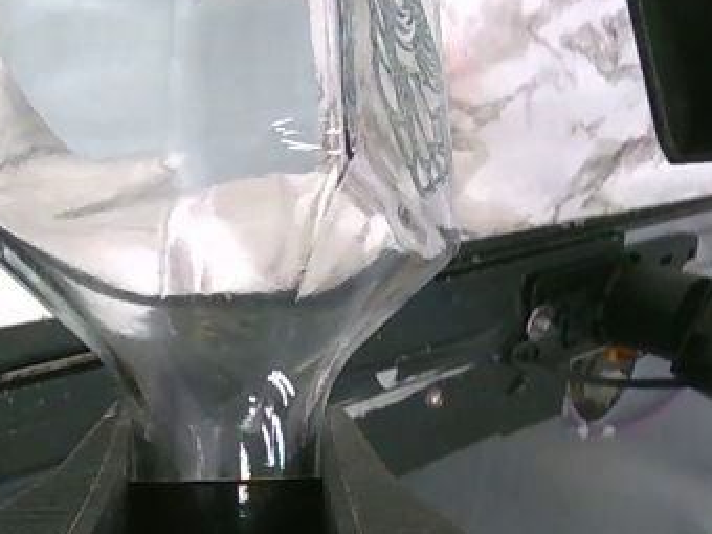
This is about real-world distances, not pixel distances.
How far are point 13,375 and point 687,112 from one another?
0.891 ft

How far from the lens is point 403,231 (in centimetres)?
13.7

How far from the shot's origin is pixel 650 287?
0.573 m

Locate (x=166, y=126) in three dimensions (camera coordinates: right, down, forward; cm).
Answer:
(-2.9, -2.2, 12.6)

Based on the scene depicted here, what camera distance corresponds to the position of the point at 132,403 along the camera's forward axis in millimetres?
128

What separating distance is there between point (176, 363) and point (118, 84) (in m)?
0.044

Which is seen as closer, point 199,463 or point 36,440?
point 199,463

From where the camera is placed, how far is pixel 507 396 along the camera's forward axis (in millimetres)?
565

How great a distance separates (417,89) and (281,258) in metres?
0.044

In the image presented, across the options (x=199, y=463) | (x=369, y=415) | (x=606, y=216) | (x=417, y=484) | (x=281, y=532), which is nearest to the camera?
(x=281, y=532)

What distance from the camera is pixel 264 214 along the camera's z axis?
0.415 feet

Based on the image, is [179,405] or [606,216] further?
[606,216]

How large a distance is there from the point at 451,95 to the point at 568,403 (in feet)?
0.873

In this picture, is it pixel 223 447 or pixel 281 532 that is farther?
pixel 223 447

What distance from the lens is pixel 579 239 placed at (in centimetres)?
57.4

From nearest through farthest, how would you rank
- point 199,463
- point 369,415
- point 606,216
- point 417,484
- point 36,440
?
1. point 199,463
2. point 36,440
3. point 369,415
4. point 417,484
5. point 606,216

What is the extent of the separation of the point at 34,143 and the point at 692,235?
626 mm

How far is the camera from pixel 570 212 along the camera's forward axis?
56.5cm

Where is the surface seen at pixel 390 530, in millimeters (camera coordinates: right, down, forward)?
(4, 29, 90)

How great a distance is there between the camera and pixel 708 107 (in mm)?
208

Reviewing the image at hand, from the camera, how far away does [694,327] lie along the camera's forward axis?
0.533 meters

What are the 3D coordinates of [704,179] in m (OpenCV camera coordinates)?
(0.269, -0.067, 0.668)
